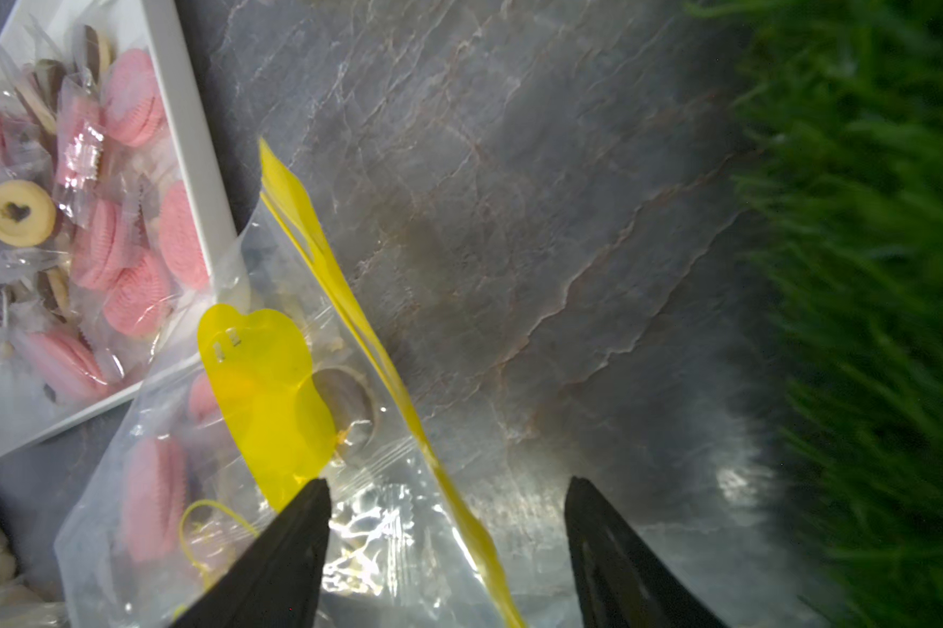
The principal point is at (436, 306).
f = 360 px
Prompt: Could you estimate how far the pink cookie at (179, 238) is from the gripper's fingertips in each direction? Please give signed x, y, z in centimeters, where the axes are x right, y up, z forward.
Response: (-12.2, 7.6, 7.0)

